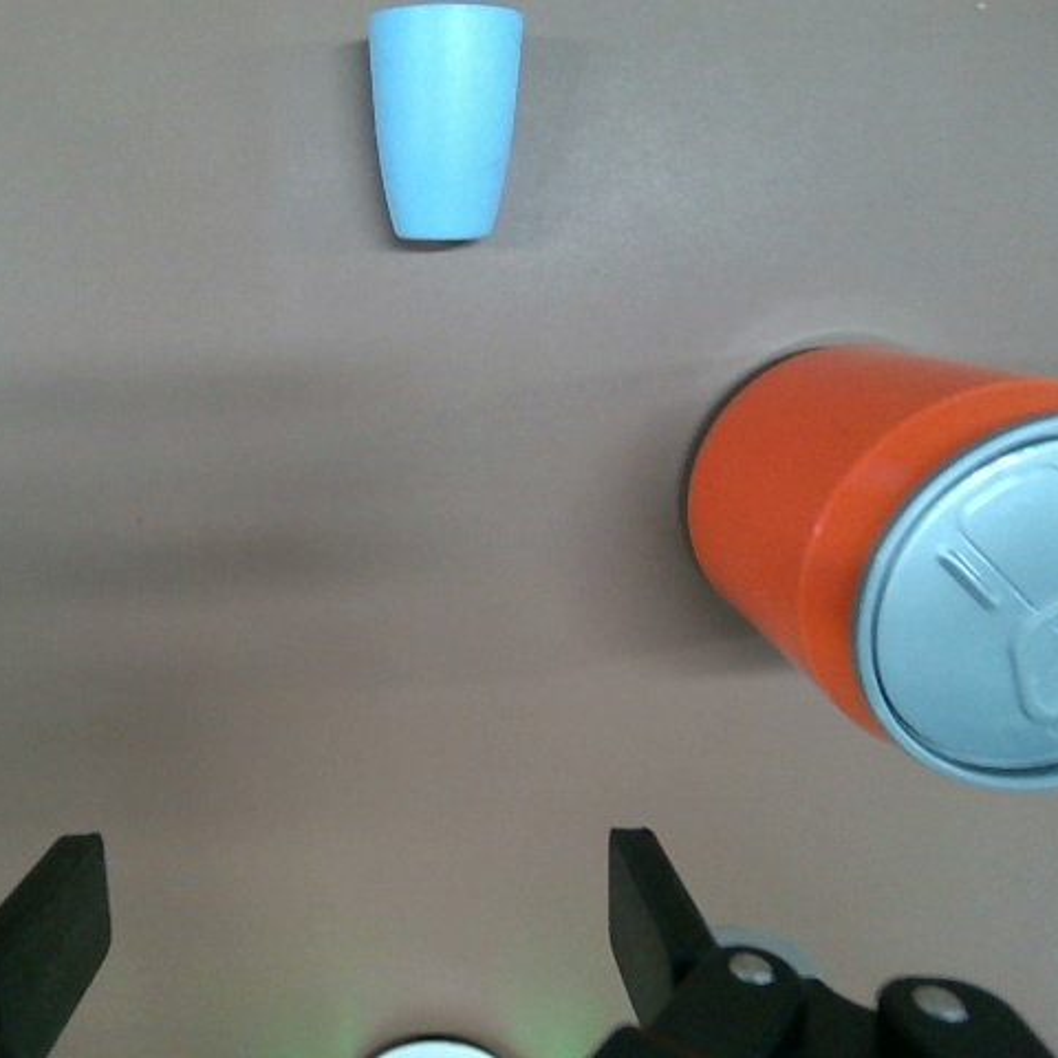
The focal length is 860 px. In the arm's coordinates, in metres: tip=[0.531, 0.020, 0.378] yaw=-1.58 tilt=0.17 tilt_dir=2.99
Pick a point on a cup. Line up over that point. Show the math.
Cup: at (441, 56)
Where the gripper would land: (405, 455)
Gap right in the image ≈ 0.022 m
Gap up in the image ≈ 0.208 m
Image right, in the arm's axes = (cos(yaw), sin(yaw)) = (cos(-1.58), sin(-1.58)) = (-0.009, -1.000)
Image up, in the arm's axes = (-sin(yaw), cos(yaw)) = (1.000, -0.009)
Move = gap right * image right + gap up * image up = 0.022 * (-0.009, -1.000) + 0.208 * (1.000, -0.009) = (0.208, -0.024) m
Target = tip + move = (0.531, 0.020) + (0.208, -0.024) = (0.739, -0.004) m
Length of the move = sqrt(0.208^2 + (-0.024)^2) = 0.209 m
Lined up already (within 0.02 m)? 0.209 >= 0.02, so no
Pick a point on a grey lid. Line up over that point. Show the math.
Grey lid: at (986, 618)
Where the gripper would land: (405, 455)
Gap right in the image ≈ 0.239 m
Gap up in the image ≈ -0.030 m
Image right, in the arm's axes = (cos(yaw), sin(yaw)) = (cos(-1.58), sin(-1.58)) = (-0.009, -1.000)
Image up, in the arm's axes = (-sin(yaw), cos(yaw)) = (1.000, -0.009)
Move = gap right * image right + gap up * image up = 0.239 * (-0.009, -1.000) + (-0.030) * (1.000, -0.009) = (-0.032, -0.239) m
Target = tip + move = (0.531, 0.020) + (-0.032, -0.239) = (0.499, -0.219) m
Length of the move = sqrt((-0.032)^2 + (-0.239)^2) = 0.241 m
Lined up already (within 0.02 m)? 0.241 >= 0.02, so no
